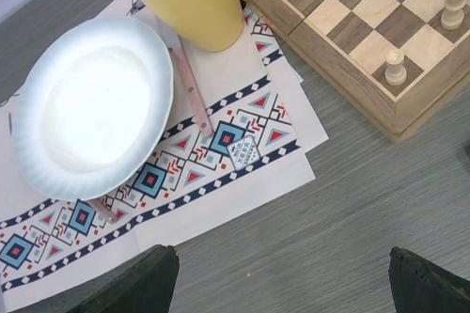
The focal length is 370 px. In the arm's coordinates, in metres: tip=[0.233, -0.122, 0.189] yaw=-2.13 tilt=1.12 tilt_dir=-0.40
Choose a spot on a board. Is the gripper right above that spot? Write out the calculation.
Board: at (342, 25)
Spot straight below the gripper: (349, 273)
Offset right in the picture: about 0.009 m
Offset up in the picture: about 0.214 m
Picture right, in the arm's axes = (cos(yaw), sin(yaw)) = (cos(-2.13), sin(-2.13)) = (-0.531, -0.848)
Picture up, in the arm's axes = (-sin(yaw), cos(yaw)) = (0.848, -0.531)
Move = offset right * picture right + offset up * picture up = 0.009 * (-0.531, -0.848) + 0.214 * (0.848, -0.531) = (0.177, -0.121) m
Target = tip + move = (0.233, -0.122) + (0.177, -0.121) = (0.410, -0.243) m
Distance to move = sqrt(0.177^2 + (-0.121)^2) = 0.214 m
Lined up (within 0.02 m)? 0.214 >= 0.02, so no
